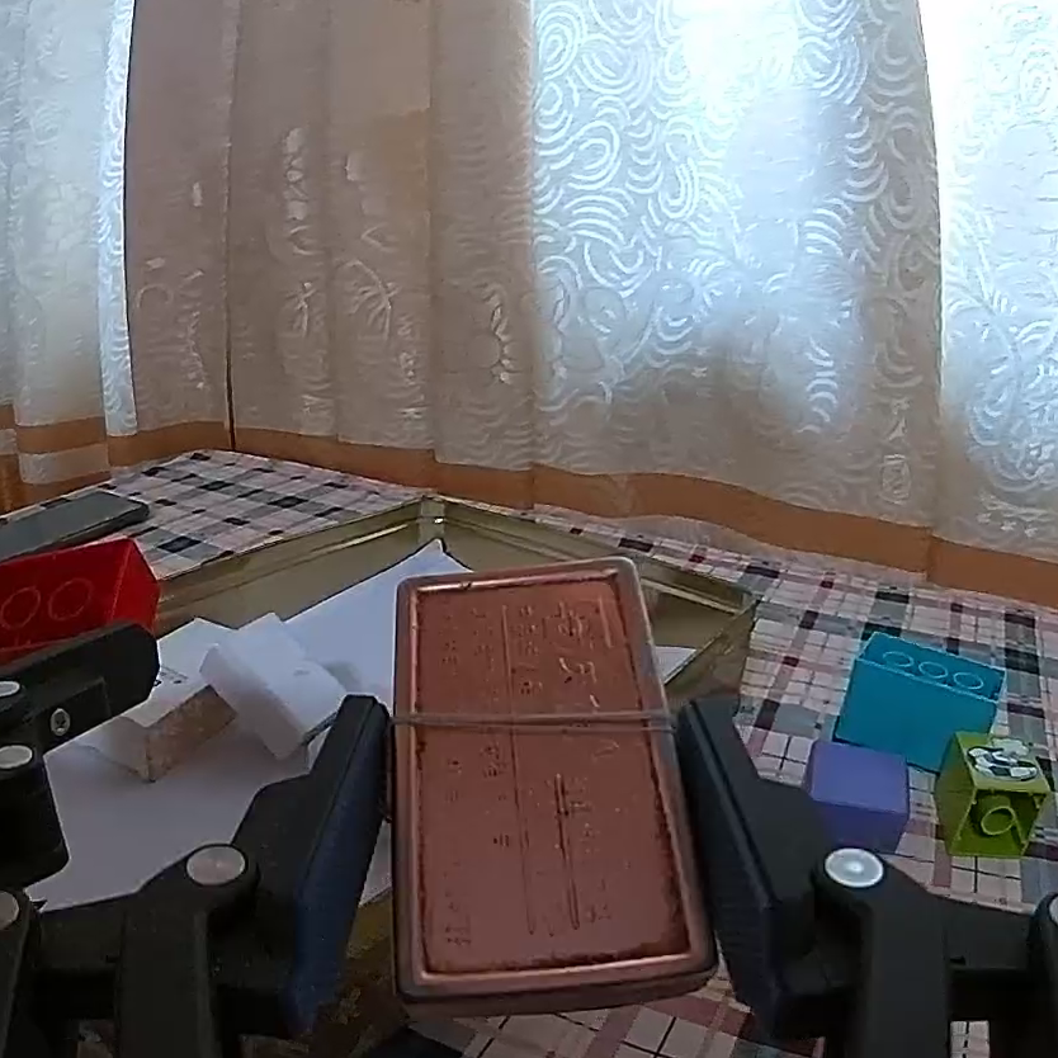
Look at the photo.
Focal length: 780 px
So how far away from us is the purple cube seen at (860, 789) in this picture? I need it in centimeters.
24 centimeters
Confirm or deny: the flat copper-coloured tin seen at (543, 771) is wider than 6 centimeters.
No
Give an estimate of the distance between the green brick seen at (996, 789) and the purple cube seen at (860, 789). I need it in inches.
2 inches
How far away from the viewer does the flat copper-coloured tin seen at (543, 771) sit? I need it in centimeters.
11 centimeters
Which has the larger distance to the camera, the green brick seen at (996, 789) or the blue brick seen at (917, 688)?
The blue brick
